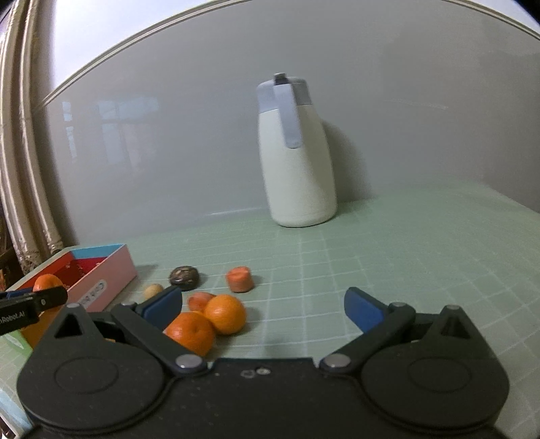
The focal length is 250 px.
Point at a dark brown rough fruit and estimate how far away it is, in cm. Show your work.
Pixel: (184, 276)
Endpoints: (184, 265), (184, 290)
Span in pixels = 290 − 265 = 25 px
Physical span ≈ 3.3 cm
Depth = focal length × physical span ÷ span in pixels = 250 × 3.3 ÷ 25 = 33.0 cm
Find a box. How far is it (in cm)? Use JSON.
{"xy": [94, 275], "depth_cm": 28.5}
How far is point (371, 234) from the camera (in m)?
0.363
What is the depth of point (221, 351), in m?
0.203
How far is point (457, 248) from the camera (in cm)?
26.0
